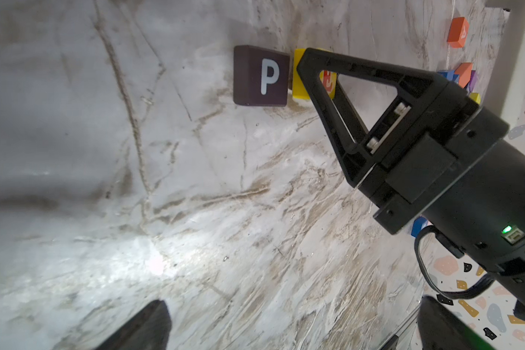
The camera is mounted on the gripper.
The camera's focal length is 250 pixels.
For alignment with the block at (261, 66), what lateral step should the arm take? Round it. 0.02 meters left
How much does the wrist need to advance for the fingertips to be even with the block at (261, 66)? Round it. roughly 0.08 meters
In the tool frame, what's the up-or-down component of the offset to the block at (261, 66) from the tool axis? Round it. 0.07 meters up
